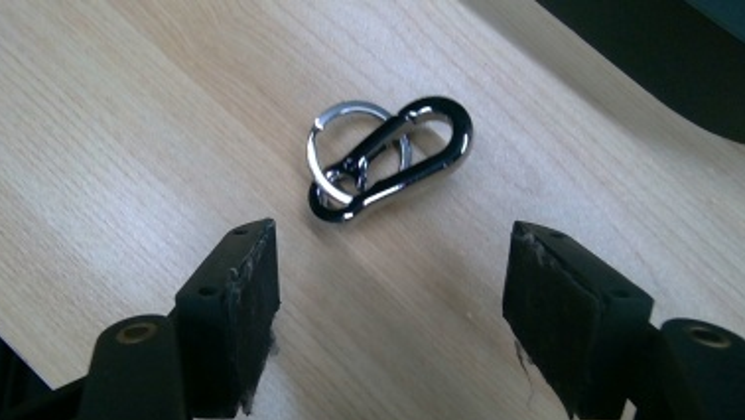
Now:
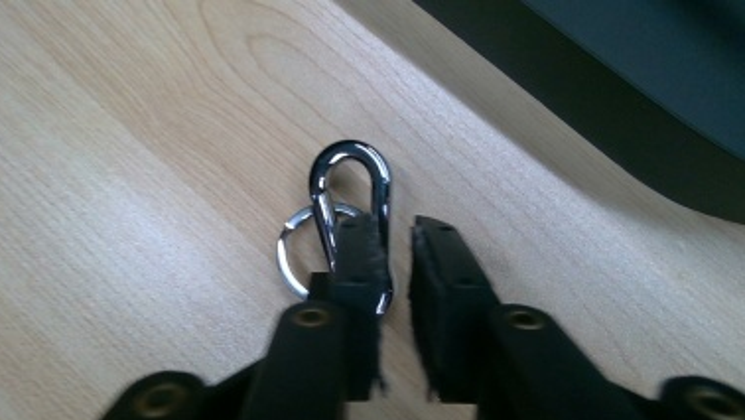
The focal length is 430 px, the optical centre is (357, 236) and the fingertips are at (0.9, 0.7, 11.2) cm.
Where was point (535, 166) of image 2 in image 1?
[568, 94]
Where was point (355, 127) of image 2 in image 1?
[391, 53]
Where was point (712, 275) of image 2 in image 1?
[741, 200]
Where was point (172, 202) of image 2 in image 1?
[208, 123]
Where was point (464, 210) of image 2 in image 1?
[499, 135]
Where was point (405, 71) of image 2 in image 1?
out of view
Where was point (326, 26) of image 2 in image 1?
out of view
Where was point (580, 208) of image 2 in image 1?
[614, 135]
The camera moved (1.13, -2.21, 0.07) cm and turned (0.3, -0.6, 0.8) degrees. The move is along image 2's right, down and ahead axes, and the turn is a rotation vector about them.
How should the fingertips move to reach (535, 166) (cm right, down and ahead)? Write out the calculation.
Same point in image 1: (568, 94)
Lens distortion: small
With the camera's turn undone = (568, 94) rotated by (-0.3, 0.6, -0.8) degrees = (571, 93)
Shift in y = 93 − 166 = -73 px
Pixels from centre = 93 − 236 = -143 px
Depth = (focal length × move down − pixels from centre × move ahead) ÷ shift = (430 × (-2.21) − (-143) × 0.07) ÷ (-73) = (-950.3 − (-10.01)) ÷ (-73) = -940.29 ÷ (-73) = 12.9 cm
Right of the camera = (x − centre x) × depth ÷ focal length = (535 − 357) × 12.9 ÷ 430 = 5.3 cm
Down from the camera = (y − centre y) × depth ÷ focal length = (166 − 236) × 12.9 ÷ 430 = -2.1 cm
From the fingertips = (right, down, depth) − fingertips = (5.3, -2.1, 12.9) − (0.9, 0.7, 11.2) = (4.4, -2.8, 1.7) cm
Between the fingers? no
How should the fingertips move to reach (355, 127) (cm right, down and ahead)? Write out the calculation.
Same point in image 1: (391, 53)
Lens distortion: small
With the camera's turn undone = (391, 53) rotated by (-0.3, 0.6, -0.8) degrees = (393, 55)
Shift in y = 55 − 127 = -72 px
Pixels from centre = 55 − 236 = -181 px
Depth = (focal length × move down − pixels from centre × move ahead) ÷ shift = (430 × (-2.21) − (-181) × 0.07) ÷ (-72) = (-950.3 − (-12.67)) ÷ (-72) = -937.63 ÷ (-72) = 13.0 cm
Right of the camera = (x − centre x) × depth ÷ focal length = (355 − 357) × 13.0 ÷ 430 = -0.1 cm
Down from the camera = (y − centre y) × depth ÷ focal length = (127 − 236) × 13.0 ÷ 430 = -3.3 cm
From the fingertips = (right, down, depth) − fingertips = (-0.1, -3.3, 13.0) − (0.9, 0.7, 11.2) = (-1.0, -4.0, 1.8) cm
Between the fingers? no
